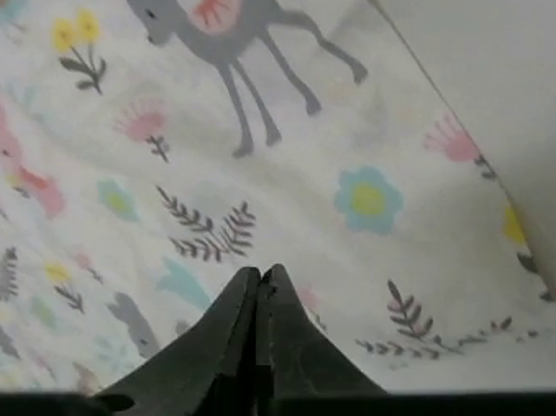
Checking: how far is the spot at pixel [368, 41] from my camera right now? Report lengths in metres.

0.208 m

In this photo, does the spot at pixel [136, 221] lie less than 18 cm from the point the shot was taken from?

no

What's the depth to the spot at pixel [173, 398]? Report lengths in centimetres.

7.5 cm

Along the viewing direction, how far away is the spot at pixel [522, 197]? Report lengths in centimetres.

20.7 cm

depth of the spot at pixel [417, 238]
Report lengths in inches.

9.3 in

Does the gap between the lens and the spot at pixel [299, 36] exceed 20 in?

no

